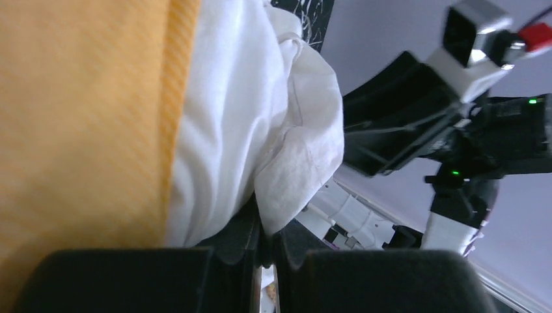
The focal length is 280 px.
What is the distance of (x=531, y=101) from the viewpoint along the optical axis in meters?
0.249

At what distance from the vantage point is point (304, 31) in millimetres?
551

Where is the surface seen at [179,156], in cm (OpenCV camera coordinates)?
(-3.3, -0.1, 10.3)

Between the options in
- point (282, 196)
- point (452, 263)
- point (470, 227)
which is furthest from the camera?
point (470, 227)

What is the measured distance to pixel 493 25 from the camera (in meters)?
0.203

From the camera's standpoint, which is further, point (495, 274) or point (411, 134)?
point (495, 274)

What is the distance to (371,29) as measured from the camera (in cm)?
62.3

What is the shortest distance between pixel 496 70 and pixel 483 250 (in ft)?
2.496

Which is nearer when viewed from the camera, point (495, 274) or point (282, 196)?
point (282, 196)

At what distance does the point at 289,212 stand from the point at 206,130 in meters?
0.043

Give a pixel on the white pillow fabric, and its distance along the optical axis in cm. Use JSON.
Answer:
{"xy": [293, 175], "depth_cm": 11.0}

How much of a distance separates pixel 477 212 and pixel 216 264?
0.377 meters

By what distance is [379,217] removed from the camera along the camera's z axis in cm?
55.6

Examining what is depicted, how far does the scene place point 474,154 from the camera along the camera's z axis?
29.9 centimetres

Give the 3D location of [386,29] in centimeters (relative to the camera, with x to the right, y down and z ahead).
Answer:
(25.0, -28.1, 60.6)

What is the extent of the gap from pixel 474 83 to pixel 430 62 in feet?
0.134

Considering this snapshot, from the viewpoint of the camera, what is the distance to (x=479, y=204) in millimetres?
316

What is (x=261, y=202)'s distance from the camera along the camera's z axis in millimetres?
109

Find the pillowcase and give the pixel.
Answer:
(78, 130)
